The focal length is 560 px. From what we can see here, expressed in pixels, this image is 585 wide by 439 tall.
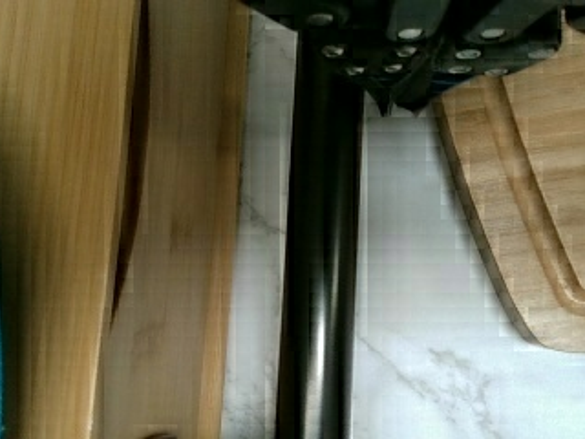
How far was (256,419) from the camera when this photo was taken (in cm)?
22.6

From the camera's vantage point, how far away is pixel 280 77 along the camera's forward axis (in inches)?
9.24

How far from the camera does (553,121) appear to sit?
0.218 metres

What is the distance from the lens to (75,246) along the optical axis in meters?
0.128

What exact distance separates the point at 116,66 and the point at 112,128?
0.015 meters

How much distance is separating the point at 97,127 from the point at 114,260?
31 millimetres

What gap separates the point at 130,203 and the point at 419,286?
124 mm

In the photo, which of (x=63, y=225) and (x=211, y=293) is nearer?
(x=63, y=225)

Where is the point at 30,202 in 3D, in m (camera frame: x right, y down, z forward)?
(-0.061, -0.004, 0.130)

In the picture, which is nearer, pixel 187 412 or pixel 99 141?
pixel 99 141

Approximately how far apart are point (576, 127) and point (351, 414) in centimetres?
13.9

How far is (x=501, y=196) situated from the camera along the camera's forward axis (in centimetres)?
21.7

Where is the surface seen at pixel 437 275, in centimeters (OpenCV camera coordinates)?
(5.6, 2.1, 21.9)

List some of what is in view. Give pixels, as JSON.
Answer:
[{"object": "black bar handle", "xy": [320, 266]}]

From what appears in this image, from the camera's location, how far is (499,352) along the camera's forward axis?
21.5 centimetres

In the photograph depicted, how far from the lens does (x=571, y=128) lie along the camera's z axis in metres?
0.217

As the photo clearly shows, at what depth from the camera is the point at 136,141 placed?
139 millimetres

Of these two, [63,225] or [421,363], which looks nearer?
[63,225]
